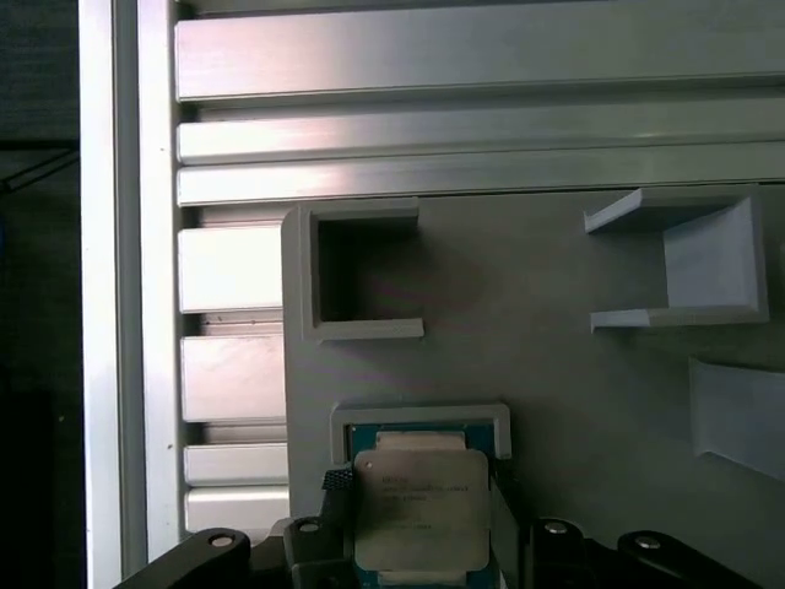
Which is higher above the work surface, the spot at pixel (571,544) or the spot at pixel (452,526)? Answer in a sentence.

Of the spot at pixel (571,544) and the spot at pixel (452,526), the spot at pixel (571,544) is higher.

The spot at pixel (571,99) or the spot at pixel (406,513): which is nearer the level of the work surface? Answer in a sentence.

The one that's lower is the spot at pixel (571,99).

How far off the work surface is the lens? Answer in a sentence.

The lens's height over the work surface is 7.0 inches.

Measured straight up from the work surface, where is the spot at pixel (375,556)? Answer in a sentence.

Measured up from the work surface, the spot at pixel (375,556) is at 0.9 inches.

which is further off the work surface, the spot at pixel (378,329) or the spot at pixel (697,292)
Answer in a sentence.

The one that's higher is the spot at pixel (378,329).

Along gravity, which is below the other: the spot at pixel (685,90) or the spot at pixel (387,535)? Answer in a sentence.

The one that's lower is the spot at pixel (685,90).

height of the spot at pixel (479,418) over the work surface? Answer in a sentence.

Measured up from the work surface, the spot at pixel (479,418) is at 0.7 inches.

